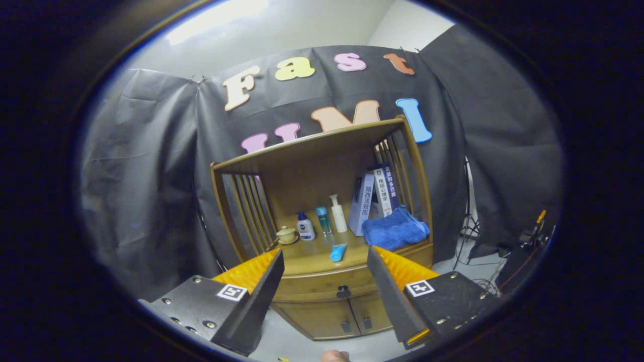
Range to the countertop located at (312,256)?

48.2 cm.

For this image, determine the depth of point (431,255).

35.0 cm.

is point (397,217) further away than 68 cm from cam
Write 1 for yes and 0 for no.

0

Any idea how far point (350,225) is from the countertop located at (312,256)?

23.6 cm.

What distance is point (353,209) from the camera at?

65.9 cm.

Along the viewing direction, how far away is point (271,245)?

60.9 cm.

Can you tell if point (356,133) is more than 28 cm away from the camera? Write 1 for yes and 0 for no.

1

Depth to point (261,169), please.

60.1 cm.

